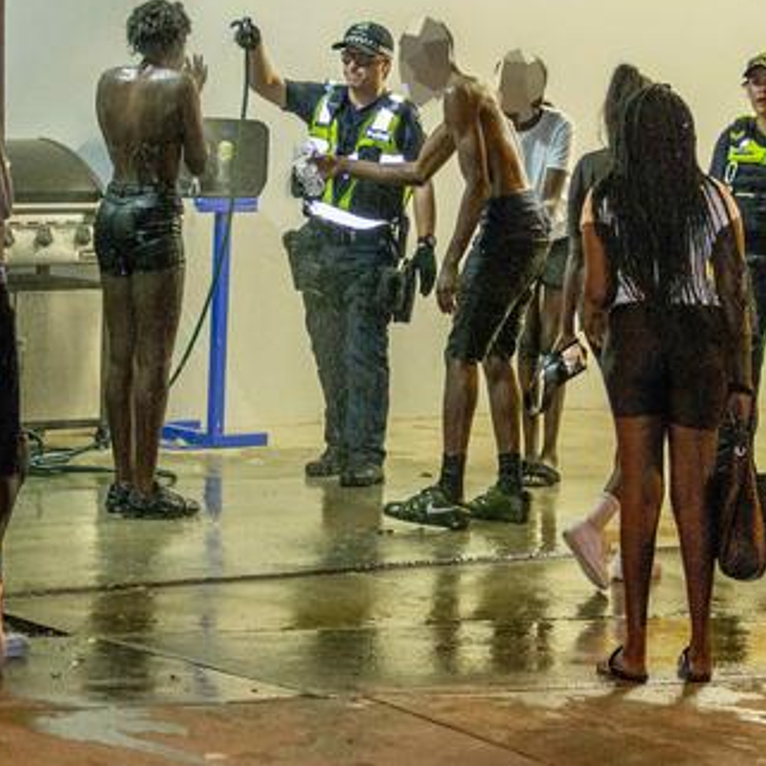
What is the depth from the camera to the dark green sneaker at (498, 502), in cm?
1182.0
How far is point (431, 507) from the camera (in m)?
11.664
